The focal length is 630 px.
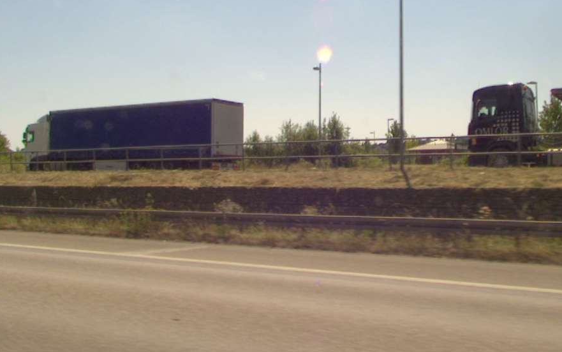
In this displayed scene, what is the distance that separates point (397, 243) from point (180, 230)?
22.0ft

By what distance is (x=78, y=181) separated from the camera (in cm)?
2570

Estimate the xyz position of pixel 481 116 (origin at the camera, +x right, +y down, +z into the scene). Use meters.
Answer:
(7.84, -2.23, 24.01)

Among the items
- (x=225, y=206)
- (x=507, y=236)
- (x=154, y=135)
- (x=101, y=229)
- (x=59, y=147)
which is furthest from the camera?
(x=59, y=147)

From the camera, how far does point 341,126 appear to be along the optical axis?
54.7m

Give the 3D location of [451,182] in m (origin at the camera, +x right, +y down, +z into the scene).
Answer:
(4.66, 0.17, 16.83)

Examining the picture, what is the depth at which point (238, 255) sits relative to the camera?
537 inches

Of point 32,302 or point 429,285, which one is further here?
point 429,285

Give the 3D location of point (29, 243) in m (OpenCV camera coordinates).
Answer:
(-6.49, 1.68, 16.56)

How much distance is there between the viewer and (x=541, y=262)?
11821 mm

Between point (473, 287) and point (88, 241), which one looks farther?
point (88, 241)

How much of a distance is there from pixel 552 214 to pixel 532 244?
2.54 meters

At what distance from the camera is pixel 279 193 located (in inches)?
760

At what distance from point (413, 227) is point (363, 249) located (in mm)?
1227

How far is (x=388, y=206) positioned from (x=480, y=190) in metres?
2.62

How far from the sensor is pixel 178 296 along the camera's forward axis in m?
8.68

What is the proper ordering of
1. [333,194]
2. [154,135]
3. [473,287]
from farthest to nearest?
[154,135], [333,194], [473,287]

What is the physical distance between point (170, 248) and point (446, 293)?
323 inches

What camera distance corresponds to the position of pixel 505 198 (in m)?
15.4

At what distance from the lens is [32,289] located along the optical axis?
9275 mm

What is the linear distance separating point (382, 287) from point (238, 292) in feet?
6.99

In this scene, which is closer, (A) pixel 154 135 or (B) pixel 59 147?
(A) pixel 154 135

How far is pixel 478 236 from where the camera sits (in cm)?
1319
